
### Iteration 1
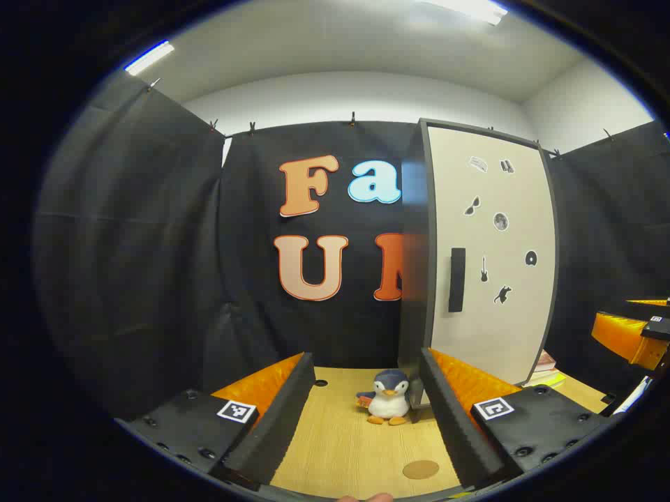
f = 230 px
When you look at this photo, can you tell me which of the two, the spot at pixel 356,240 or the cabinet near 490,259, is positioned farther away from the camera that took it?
The spot at pixel 356,240
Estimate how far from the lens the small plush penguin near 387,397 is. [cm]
About 49.9 cm

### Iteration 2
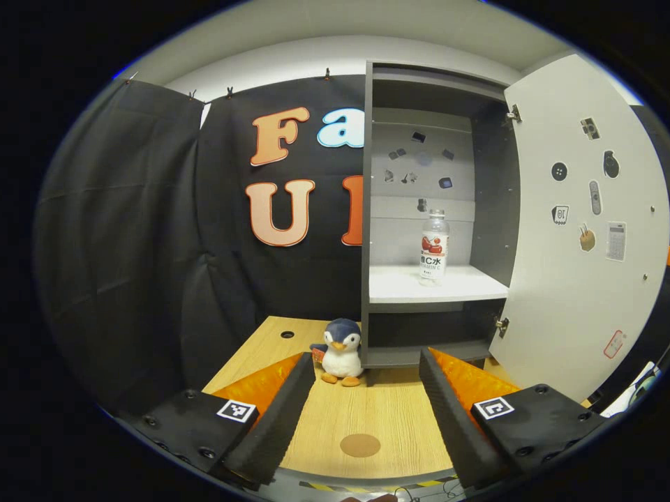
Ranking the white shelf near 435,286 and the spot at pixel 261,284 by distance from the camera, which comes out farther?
The spot at pixel 261,284
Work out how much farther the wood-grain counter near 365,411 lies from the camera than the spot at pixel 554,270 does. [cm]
About 18.3 cm
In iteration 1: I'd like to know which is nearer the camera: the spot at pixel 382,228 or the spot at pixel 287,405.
The spot at pixel 287,405

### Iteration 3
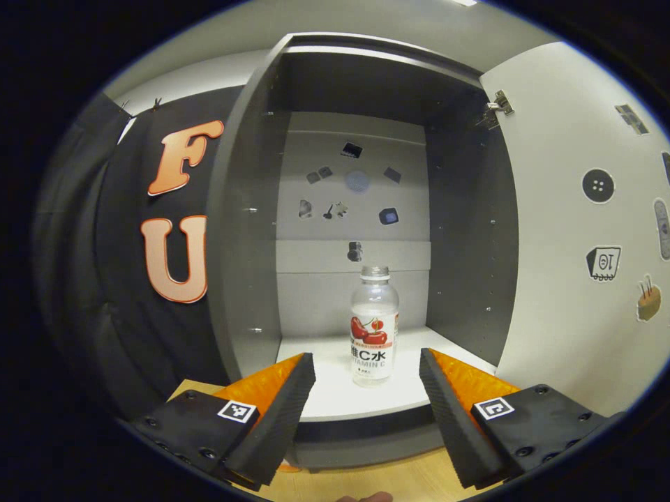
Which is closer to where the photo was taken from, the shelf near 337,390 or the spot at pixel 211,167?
The shelf near 337,390
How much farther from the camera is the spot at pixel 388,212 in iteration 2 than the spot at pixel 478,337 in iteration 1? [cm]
27.8 cm
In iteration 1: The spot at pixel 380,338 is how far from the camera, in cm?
About 91.8 cm
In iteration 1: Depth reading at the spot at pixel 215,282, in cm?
About 89.5 cm
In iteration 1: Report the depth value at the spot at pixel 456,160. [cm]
About 41.7 cm
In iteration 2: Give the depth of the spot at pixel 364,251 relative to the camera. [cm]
About 42.7 cm
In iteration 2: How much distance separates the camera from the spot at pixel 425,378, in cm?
About 11.5 cm
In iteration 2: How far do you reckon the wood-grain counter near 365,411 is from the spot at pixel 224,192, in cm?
About 112.1 cm
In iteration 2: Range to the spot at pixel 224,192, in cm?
About 96.1 cm
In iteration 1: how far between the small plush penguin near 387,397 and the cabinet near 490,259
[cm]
About 50.9 cm
